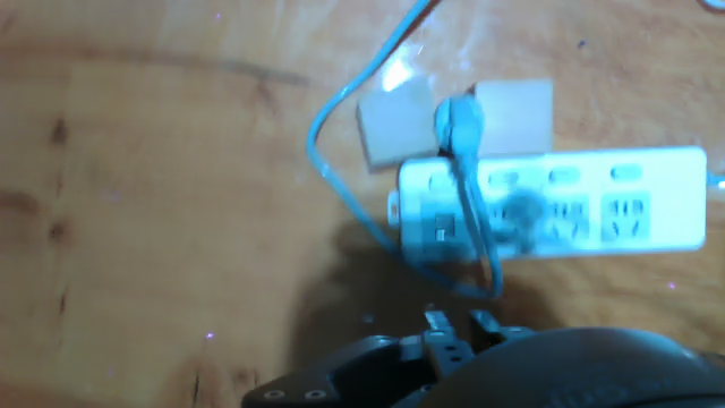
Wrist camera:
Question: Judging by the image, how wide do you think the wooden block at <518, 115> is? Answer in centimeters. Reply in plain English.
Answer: I'd put it at 4 centimeters.

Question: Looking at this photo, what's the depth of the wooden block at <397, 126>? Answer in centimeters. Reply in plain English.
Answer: It's 34 centimeters away.

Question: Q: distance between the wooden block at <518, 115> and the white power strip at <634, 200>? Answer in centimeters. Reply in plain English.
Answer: I'd say 11 centimeters.

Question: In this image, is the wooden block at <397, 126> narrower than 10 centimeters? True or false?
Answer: True.

